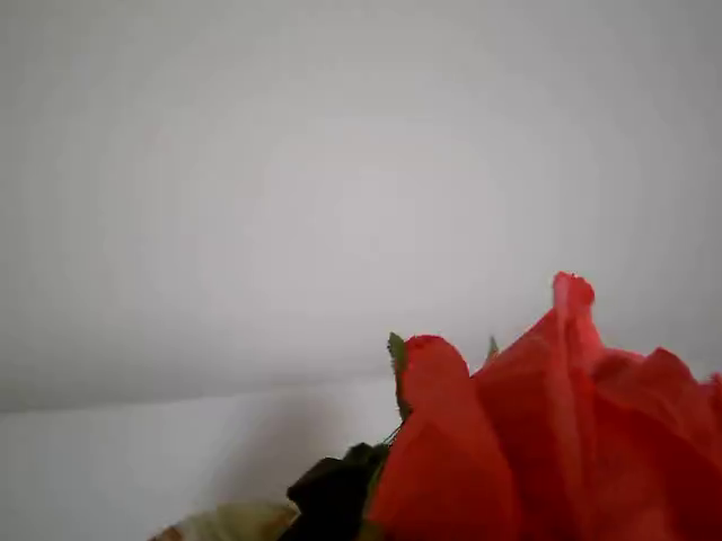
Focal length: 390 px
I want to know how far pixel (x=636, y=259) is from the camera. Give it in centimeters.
48.3 cm
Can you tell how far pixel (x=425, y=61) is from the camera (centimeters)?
38.3 cm
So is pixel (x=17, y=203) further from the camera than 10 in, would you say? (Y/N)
Y
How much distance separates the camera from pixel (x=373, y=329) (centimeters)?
48.6 cm
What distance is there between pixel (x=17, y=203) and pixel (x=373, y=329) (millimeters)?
404 mm
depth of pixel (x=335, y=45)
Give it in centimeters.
37.1 cm
